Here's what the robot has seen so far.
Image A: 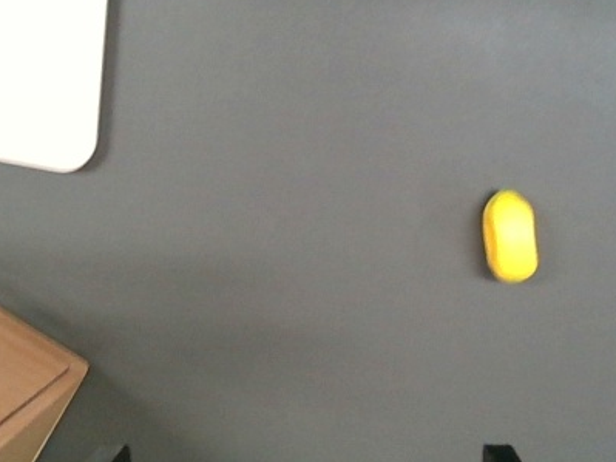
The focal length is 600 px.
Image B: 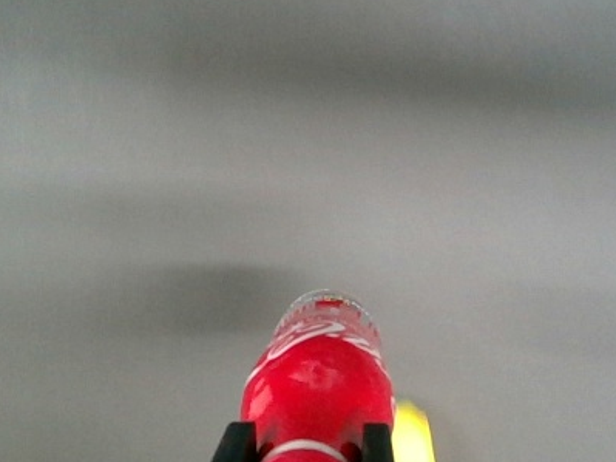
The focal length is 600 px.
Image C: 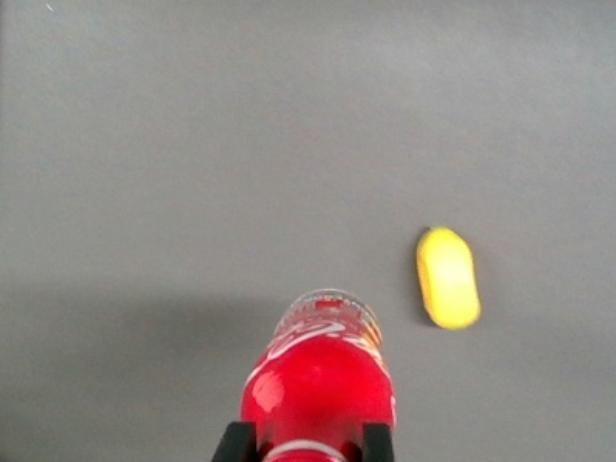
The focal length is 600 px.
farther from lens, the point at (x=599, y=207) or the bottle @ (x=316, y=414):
the point at (x=599, y=207)
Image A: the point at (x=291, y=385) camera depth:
0.619 m
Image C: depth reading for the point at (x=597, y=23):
0.482 m
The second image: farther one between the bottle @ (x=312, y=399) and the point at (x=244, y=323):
the point at (x=244, y=323)
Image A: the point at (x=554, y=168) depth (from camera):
0.550 m
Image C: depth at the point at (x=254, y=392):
0.171 m
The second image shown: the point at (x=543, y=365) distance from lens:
0.471 m
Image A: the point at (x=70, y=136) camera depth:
0.584 m
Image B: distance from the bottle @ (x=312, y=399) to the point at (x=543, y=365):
0.374 m
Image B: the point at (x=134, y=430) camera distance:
0.503 m
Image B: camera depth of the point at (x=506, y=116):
0.436 m
